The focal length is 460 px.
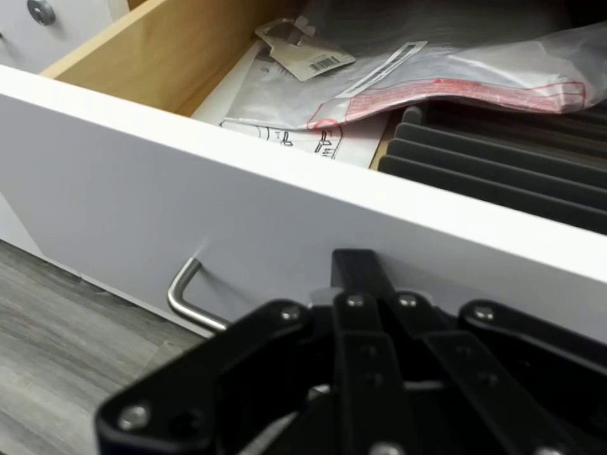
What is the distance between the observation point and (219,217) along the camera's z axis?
19.5cm

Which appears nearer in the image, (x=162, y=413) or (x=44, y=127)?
(x=162, y=413)

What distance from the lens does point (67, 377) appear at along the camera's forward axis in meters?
1.019

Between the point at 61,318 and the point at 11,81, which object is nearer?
the point at 11,81

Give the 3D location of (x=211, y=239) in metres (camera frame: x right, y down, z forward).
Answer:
(-0.042, 0.005, 0.210)

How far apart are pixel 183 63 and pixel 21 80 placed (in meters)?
0.200

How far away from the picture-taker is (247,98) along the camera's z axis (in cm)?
41.7

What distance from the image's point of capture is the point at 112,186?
0.699ft

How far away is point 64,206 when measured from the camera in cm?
24.7

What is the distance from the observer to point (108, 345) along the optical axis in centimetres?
106.9

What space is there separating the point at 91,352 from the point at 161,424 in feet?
3.660

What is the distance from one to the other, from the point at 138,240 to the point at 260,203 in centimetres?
9.5

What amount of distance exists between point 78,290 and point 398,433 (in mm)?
1260

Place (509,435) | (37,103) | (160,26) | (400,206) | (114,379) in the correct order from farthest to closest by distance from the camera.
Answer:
(114,379)
(160,26)
(37,103)
(400,206)
(509,435)

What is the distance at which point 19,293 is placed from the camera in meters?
1.168

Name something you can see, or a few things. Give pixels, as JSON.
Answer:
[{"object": "bar handle", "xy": [181, 305]}]

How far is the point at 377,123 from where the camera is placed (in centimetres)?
36.7

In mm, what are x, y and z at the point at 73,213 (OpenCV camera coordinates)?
(-128, -8, 249)
